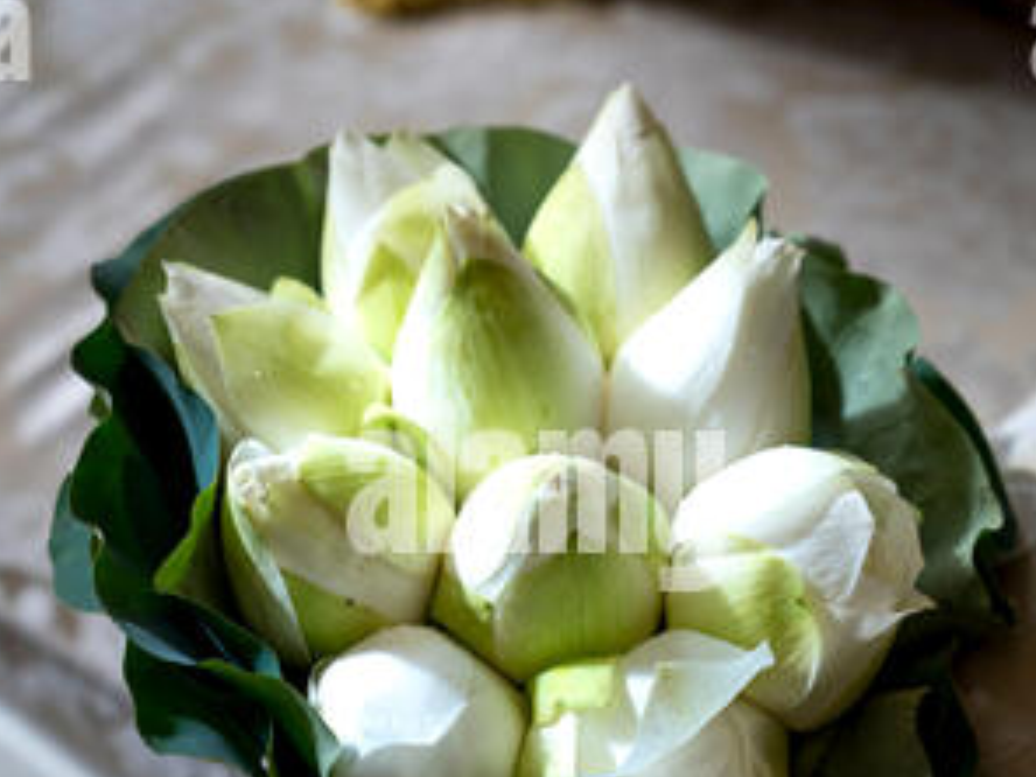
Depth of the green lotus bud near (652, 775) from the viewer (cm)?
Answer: 46.6
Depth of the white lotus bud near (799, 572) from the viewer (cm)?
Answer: 47.3
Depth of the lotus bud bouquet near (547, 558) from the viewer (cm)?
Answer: 46.7
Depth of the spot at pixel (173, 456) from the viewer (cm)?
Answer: 53.9
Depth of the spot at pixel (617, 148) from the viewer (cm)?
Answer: 53.2
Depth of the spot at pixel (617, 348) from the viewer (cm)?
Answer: 53.3
